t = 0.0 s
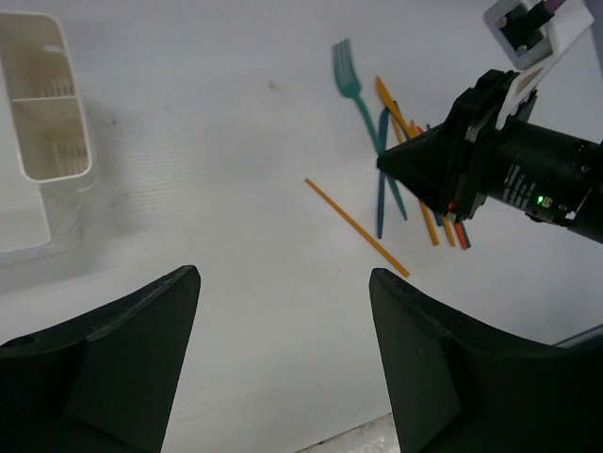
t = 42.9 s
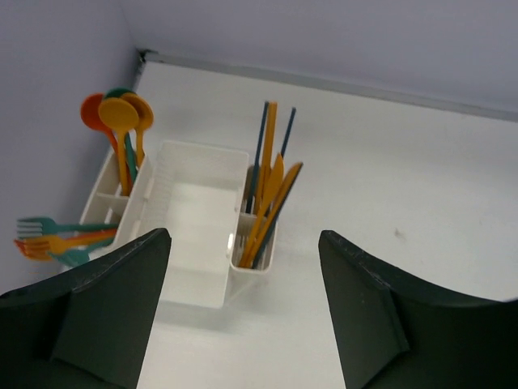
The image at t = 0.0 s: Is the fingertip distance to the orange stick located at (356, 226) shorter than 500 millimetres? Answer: Yes
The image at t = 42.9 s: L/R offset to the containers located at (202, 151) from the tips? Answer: That's 69 millimetres left.
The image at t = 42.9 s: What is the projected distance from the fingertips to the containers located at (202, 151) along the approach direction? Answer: About 246 millimetres along the axis.
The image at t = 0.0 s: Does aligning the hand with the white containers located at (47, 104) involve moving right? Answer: No
